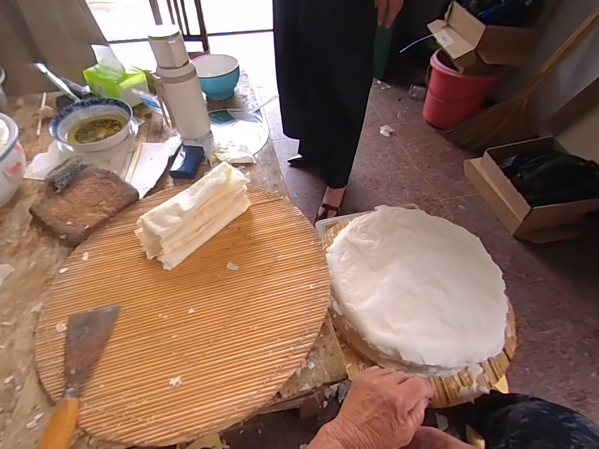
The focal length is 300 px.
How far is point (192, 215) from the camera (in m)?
0.475
